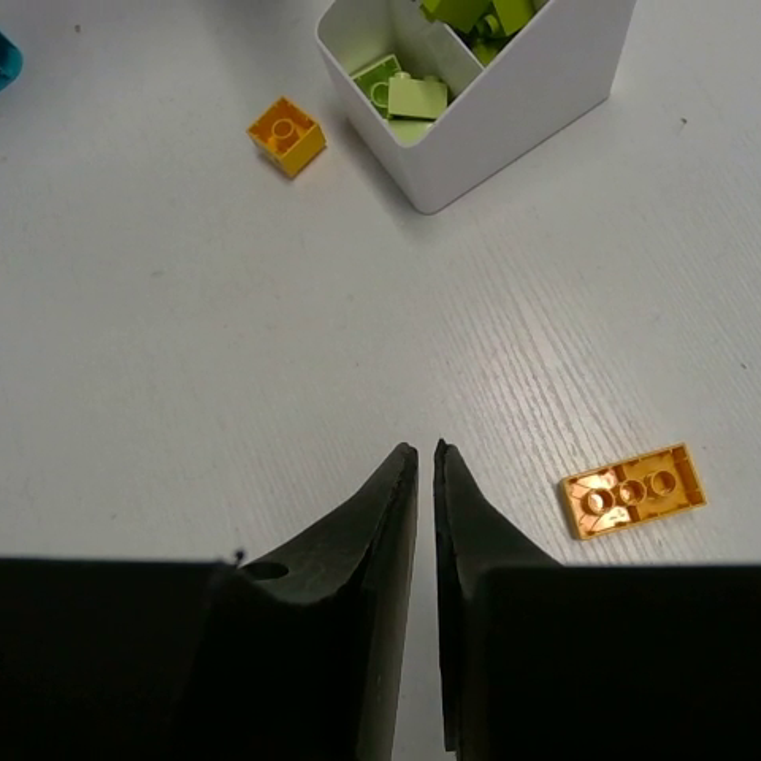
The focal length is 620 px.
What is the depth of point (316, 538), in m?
0.090
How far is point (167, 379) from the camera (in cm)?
36.0
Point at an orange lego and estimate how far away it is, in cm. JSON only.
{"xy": [647, 487], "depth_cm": 31.0}
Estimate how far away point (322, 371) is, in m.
0.354
